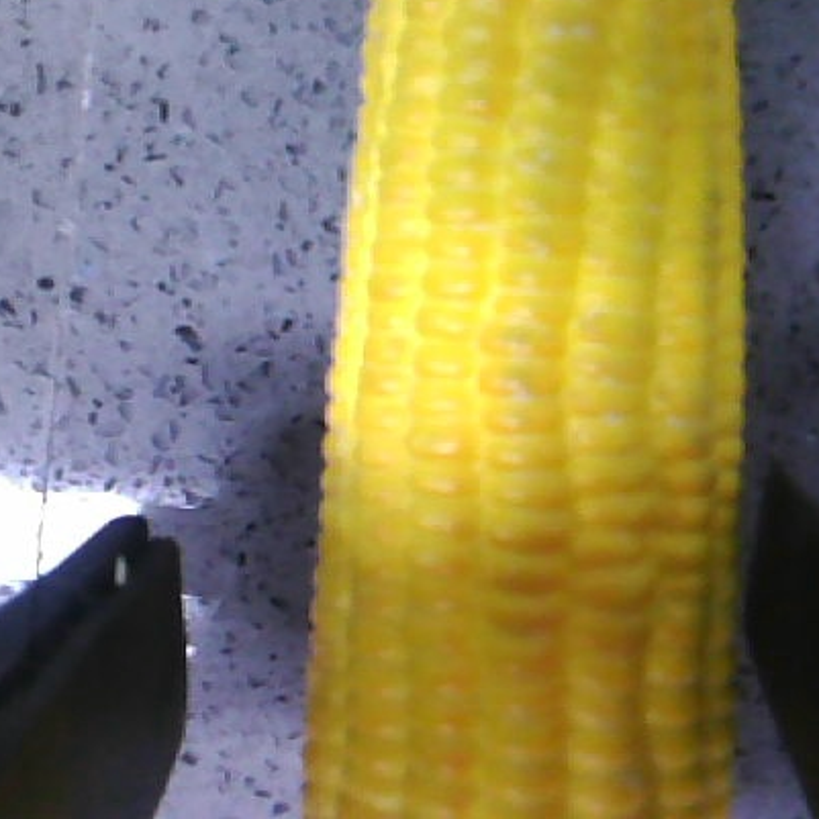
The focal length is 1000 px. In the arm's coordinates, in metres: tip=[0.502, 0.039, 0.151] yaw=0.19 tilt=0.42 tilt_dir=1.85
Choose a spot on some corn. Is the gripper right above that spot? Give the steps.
Corn: at (521, 656)
Spot straight below the gripper: (466, 581)
Error right in the picture ≈ 0.005 m
Error up in the picture ≈ -0.004 m
Picture right, in the arm's axes = (cos(yaw), sin(yaw)) = (cos(0.19), sin(0.19)) = (0.982, 0.189)
Picture up, in the arm's axes = (-sin(yaw), cos(yaw)) = (-0.189, 0.982)
Move = error right × picture right + error up × picture up = 0.005 × (0.982, 0.189) + (-0.004) × (-0.189, 0.982) = (0.006, -0.003) m
Target = tip + move = (0.502, 0.039) + (0.006, -0.003) = (0.508, 0.036) m
Length of the move = √(0.006² + (-0.003)²) = 0.007 m
Lined up (within 0.02 m)? 0.007 < 0.02, so yes
